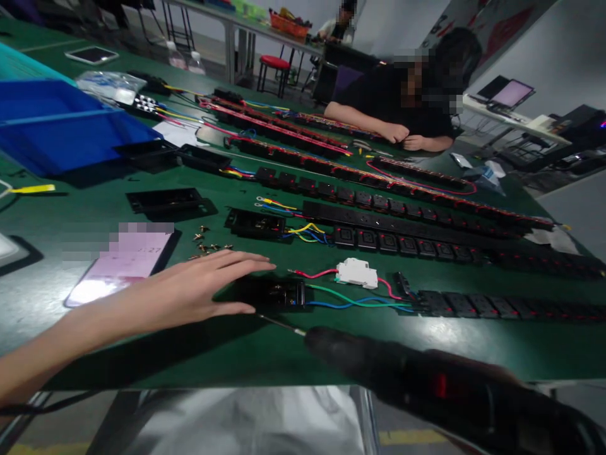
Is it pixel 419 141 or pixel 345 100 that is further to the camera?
pixel 345 100

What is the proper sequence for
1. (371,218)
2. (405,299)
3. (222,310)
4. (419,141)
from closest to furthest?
(222,310), (405,299), (371,218), (419,141)

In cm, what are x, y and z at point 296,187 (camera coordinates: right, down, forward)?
(-1.5, -13.5, 50.3)

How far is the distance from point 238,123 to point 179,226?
1.718 feet

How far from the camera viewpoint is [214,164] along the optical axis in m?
0.48

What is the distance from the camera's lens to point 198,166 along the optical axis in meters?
0.47

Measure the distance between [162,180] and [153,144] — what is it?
0.14 m

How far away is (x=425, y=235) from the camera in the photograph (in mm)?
488

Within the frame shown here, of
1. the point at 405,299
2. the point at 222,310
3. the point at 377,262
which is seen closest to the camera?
the point at 222,310

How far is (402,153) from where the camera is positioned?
0.89m

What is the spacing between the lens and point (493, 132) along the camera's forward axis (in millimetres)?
5273

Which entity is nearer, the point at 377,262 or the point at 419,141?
the point at 377,262

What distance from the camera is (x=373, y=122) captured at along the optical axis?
0.83 metres

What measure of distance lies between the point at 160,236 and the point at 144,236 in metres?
0.02

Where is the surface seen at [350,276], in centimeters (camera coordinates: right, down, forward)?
(8.9, 12.1, 36.0)

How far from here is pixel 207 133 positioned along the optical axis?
1.922ft

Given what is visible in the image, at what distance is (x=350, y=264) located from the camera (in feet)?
1.26

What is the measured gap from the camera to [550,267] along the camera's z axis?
1.827 feet

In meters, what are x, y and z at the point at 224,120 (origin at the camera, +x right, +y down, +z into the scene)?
(-0.253, -0.456, 0.646)

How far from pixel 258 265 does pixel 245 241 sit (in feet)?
0.55

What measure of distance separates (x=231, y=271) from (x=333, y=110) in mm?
994

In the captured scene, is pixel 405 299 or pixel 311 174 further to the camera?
pixel 311 174

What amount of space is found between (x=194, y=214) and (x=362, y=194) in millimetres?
415
